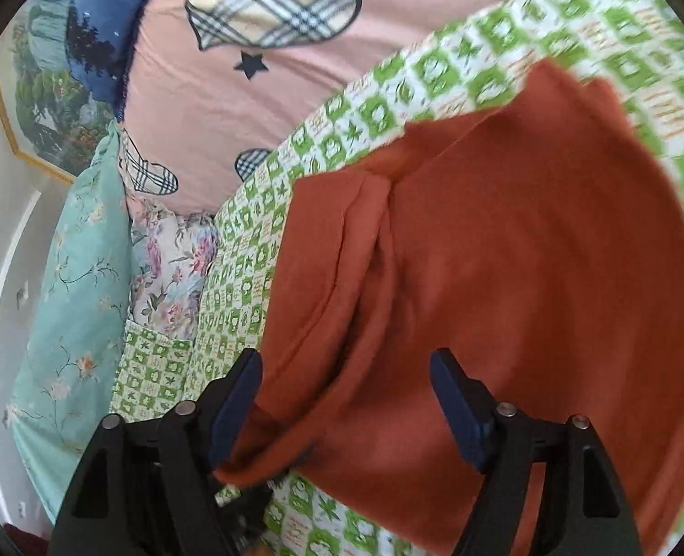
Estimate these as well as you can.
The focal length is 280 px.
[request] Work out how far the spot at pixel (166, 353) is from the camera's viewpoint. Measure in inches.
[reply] It's 23.8 inches away.
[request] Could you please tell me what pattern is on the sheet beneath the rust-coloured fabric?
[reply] Green and white checks with small pictures
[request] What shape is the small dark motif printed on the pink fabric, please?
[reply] A star
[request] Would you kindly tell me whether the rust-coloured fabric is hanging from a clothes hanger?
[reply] No
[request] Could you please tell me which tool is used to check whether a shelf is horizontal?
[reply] A spirit level
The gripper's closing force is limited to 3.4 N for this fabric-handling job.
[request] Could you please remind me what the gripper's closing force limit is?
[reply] 3.4 N
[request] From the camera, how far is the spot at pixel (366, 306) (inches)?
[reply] 8.0 inches, roughly.
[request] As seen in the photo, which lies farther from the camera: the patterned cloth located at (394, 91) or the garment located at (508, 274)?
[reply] I think the patterned cloth.
